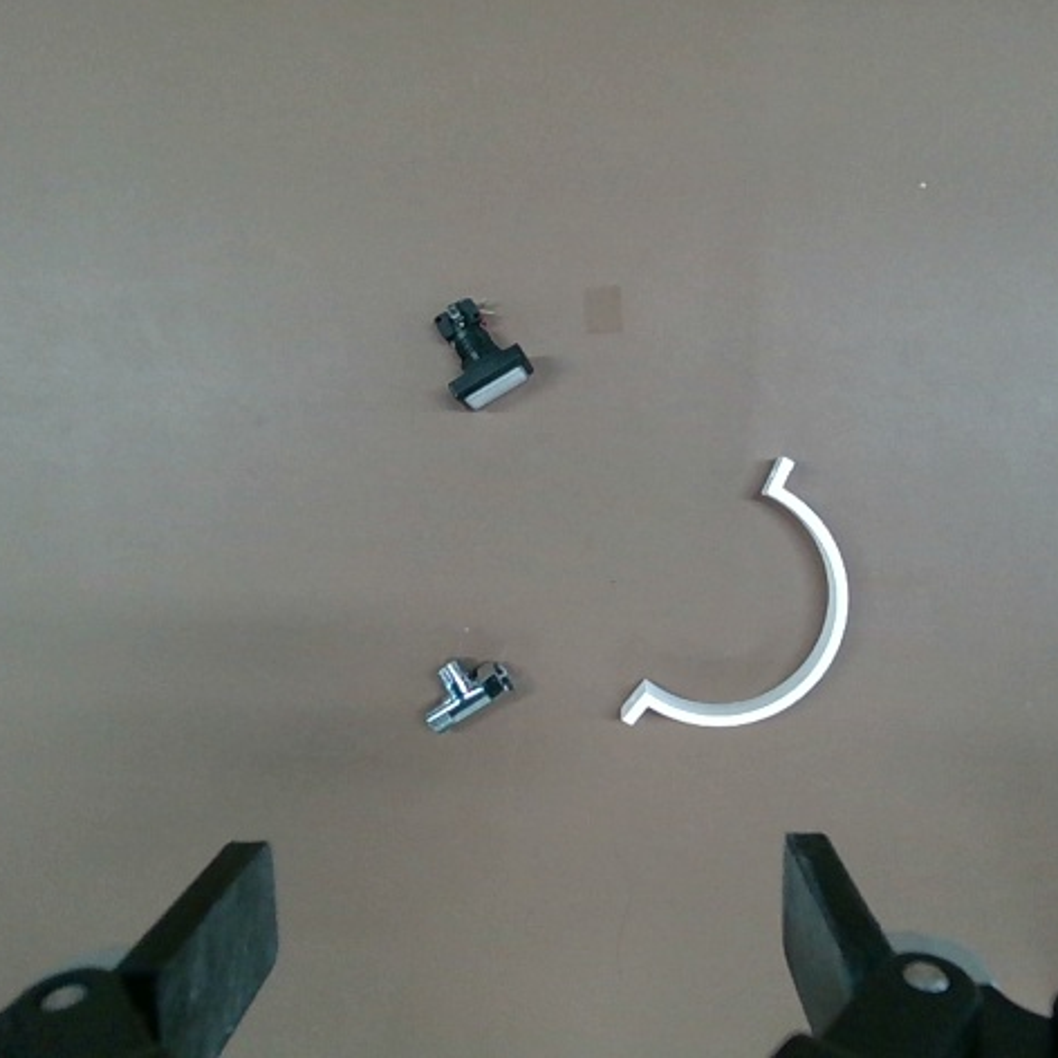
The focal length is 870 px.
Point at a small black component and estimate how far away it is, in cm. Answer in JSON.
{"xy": [494, 368], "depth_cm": 52.9}
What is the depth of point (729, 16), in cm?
53.4
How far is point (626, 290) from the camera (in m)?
0.548
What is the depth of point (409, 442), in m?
0.560
